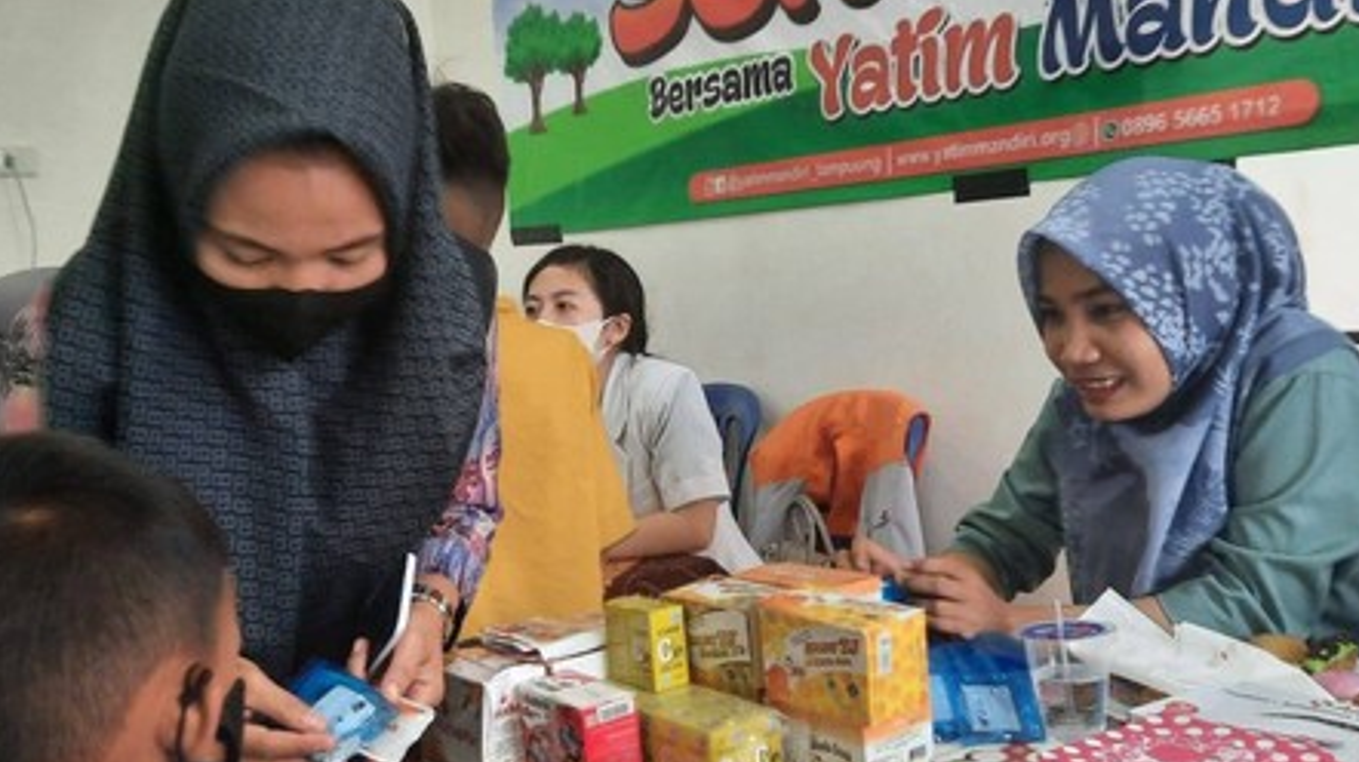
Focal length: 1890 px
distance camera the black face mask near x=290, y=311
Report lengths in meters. 1.60
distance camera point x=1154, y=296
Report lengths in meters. 2.08
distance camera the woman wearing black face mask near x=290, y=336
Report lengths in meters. 1.63
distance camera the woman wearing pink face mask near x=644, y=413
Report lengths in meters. 3.43
